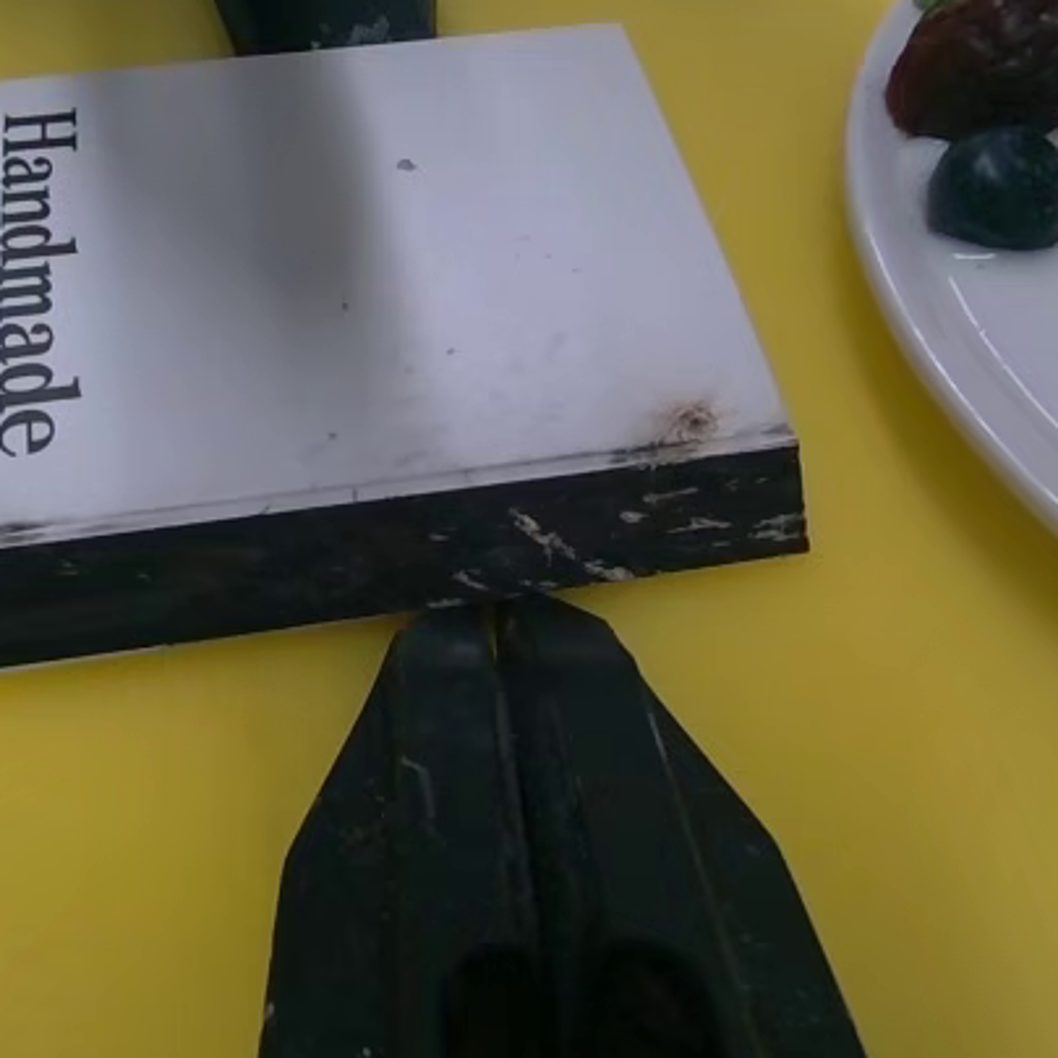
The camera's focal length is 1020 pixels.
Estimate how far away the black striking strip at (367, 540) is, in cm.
9.8
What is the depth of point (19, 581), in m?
0.09
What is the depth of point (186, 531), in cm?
9.5
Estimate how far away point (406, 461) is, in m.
0.10
